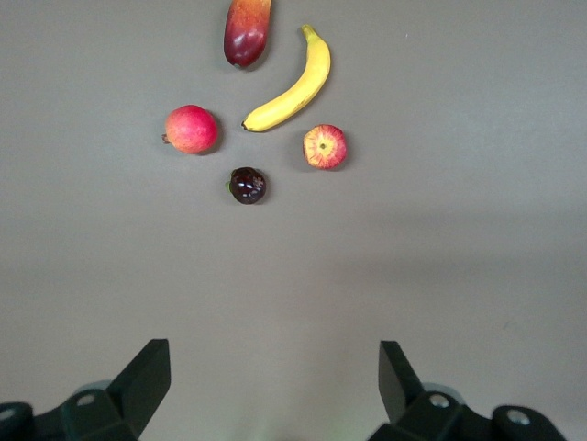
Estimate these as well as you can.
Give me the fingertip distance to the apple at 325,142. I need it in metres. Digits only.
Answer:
0.423
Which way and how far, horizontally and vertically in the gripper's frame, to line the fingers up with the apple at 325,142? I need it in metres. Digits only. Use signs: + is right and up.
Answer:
(0.053, 0.152)
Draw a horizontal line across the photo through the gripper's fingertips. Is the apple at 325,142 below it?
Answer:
no
